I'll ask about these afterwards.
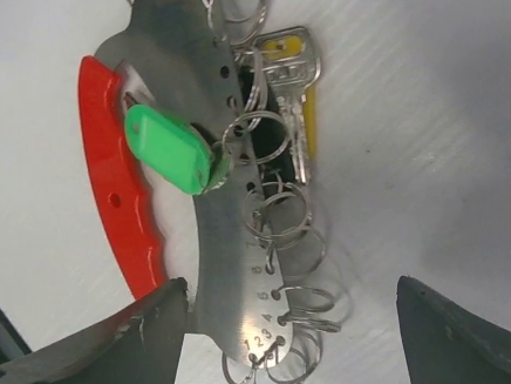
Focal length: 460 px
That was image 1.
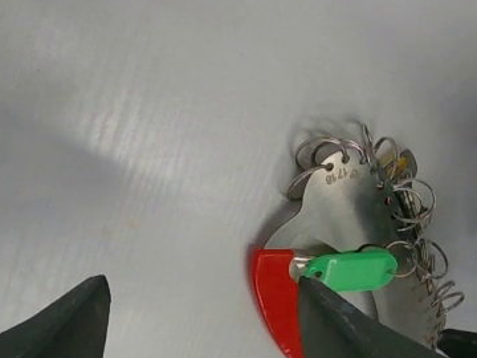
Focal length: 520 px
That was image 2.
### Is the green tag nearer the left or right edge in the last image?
right

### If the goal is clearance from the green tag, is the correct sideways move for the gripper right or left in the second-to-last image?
right

